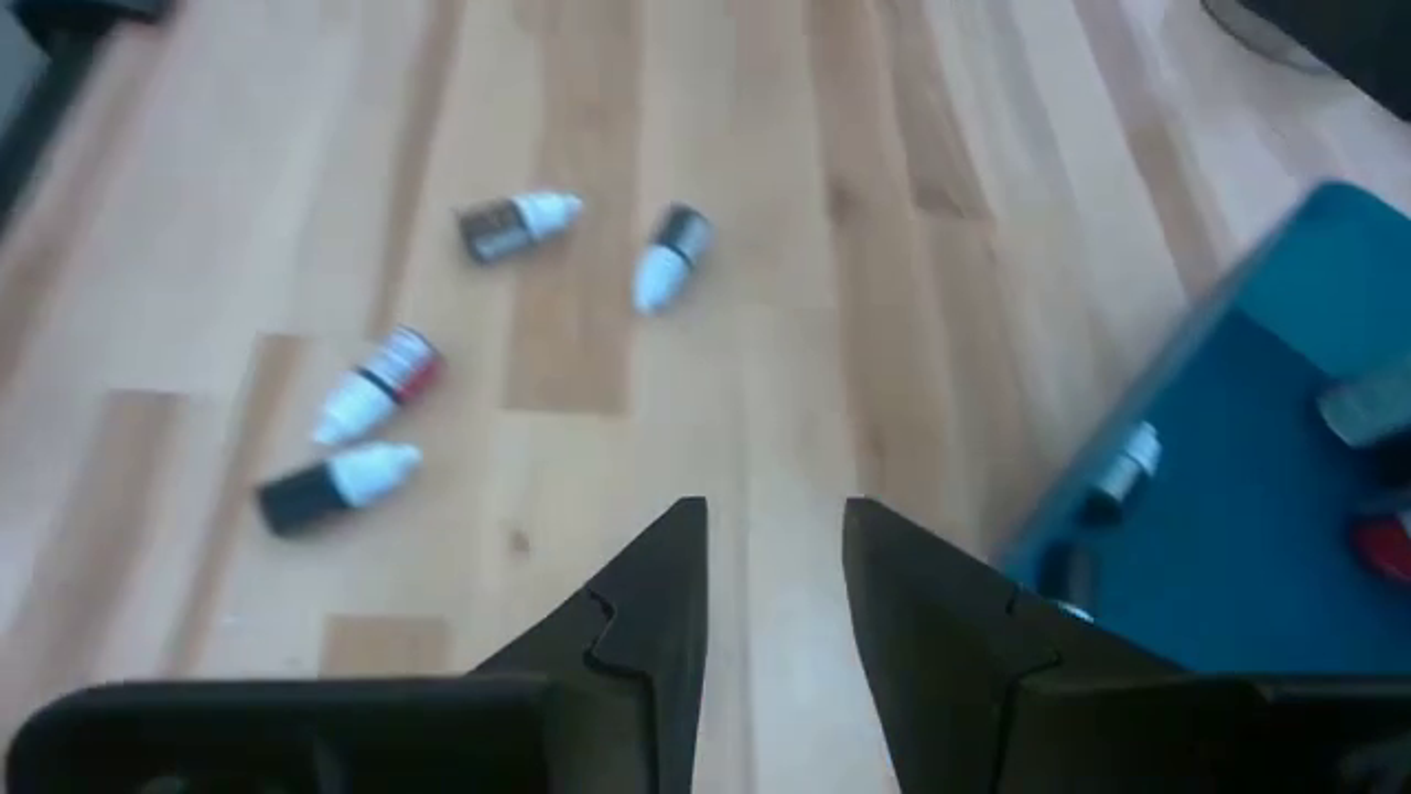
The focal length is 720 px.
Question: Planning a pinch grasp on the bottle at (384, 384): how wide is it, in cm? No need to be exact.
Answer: Approximately 2 cm.

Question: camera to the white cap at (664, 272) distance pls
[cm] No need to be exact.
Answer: Somewhere near 28 cm.

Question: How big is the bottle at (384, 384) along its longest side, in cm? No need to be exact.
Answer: It comes to about 5 cm.

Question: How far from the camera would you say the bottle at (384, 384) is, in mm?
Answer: Maybe 240 mm.

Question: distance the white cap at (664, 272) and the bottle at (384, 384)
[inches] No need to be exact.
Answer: I get 4 in.

